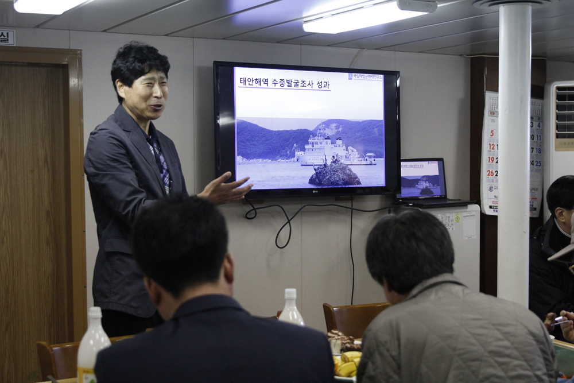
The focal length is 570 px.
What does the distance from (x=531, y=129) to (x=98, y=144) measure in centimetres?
387

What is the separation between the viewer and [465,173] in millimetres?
4840

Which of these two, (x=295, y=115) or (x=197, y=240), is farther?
(x=295, y=115)

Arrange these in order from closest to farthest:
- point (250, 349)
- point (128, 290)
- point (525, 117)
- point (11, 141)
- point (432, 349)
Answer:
point (250, 349) → point (432, 349) → point (128, 290) → point (525, 117) → point (11, 141)

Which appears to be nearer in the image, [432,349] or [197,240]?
[197,240]

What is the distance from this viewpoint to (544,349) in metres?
1.31

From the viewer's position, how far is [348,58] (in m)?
4.38

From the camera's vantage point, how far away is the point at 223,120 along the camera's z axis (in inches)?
154

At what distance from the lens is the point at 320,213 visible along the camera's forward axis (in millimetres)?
4371

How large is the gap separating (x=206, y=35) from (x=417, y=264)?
2972 millimetres

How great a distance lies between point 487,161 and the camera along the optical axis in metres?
4.68

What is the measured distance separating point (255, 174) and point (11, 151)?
5.22 feet

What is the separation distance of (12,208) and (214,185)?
2274 millimetres

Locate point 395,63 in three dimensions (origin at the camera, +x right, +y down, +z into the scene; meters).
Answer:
(0.87, -1.02, 4.56)

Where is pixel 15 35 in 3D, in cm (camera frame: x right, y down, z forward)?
(-166, -95, 349)

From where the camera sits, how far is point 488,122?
4668mm

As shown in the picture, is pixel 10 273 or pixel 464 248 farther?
pixel 464 248

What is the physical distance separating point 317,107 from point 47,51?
1.84 metres

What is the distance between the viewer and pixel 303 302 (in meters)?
4.33

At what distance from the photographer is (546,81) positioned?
5.03 meters

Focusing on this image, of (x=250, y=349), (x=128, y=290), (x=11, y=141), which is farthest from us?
(x=11, y=141)

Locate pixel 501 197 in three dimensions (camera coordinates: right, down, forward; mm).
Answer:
(1157, 34, 3074)

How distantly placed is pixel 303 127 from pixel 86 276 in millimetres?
1795
